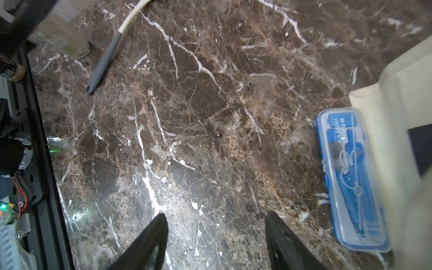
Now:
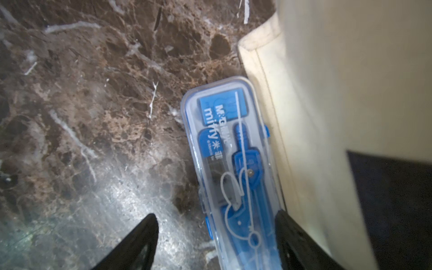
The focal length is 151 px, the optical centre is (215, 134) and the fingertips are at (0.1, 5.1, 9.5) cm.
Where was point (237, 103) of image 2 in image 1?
[351, 119]
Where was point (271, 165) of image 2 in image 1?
[369, 153]
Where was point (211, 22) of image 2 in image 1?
[333, 81]
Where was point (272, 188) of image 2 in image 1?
[369, 165]
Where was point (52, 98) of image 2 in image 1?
[246, 103]
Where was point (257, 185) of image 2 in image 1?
[360, 161]
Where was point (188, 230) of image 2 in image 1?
[308, 183]
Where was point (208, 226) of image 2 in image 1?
[326, 179]
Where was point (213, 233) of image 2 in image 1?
[330, 183]
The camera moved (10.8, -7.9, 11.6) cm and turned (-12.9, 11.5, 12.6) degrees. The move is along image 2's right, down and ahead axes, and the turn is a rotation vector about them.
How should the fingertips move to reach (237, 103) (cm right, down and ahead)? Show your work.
Same point in image 1: (351, 119)
Lens distortion: small
Corrected for the turn = (351, 119) rotated by (12.9, -11.5, -12.6) degrees = (301, 64)
Disparity in x = 301 - 237 = 64 px
Pixels from centre = 301 - 215 = 86 px
Depth = (focal length * move right - pixels from centre * move ahead) / disparity = (151 * 10.8 - 86 * 11.6) / 64 = (1630.8 - 997.6) / 64 = 633.2 / 64 = 9.9 cm
Right of the camera = (x - centre x) * depth / focal length = (237 - 215) * 9.9 / 151 = 1.4 cm
Down from the camera = (y - centre y) * depth / focal length = (103 - 134) * 9.9 / 151 = -2.0 cm
Offset = (right, down, depth) - fingertips = (1.4, -2.0, 9.9) - (0.1, 5.1, 9.5) = (1.3, -7.1, 0.4) cm
If I closed now, would that point be between the fingertips? no
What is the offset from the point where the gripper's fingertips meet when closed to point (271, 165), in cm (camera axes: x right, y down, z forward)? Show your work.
Same point in image 1: (369, 153)
Lens distortion: small
Corrected for the turn = (369, 153) rotated by (12.9, -11.5, -12.6) degrees = (316, 92)
Disparity in y = 92 - 165 = -73 px
Pixels from centre = 92 - 134 = -42 px
Depth = (focal length * move down - pixels from centre * move ahead) / disparity = (151 * (-7.9) - (-42) * 11.6) / (-73) = (-1192.9 - (-487.2)) / (-73) = -705.7 / (-73) = 9.7 cm
Right of the camera = (x - centre x) * depth / focal length = (271 - 215) * 9.7 / 151 = 3.6 cm
Down from the camera = (y - centre y) * depth / focal length = (165 - 134) * 9.7 / 151 = 2.0 cm
Offset = (right, down, depth) - fingertips = (3.6, 2.0, 9.7) - (0.1, 5.1, 9.5) = (3.5, -3.1, 0.2) cm
If I closed now, would that point be between the fingertips? no
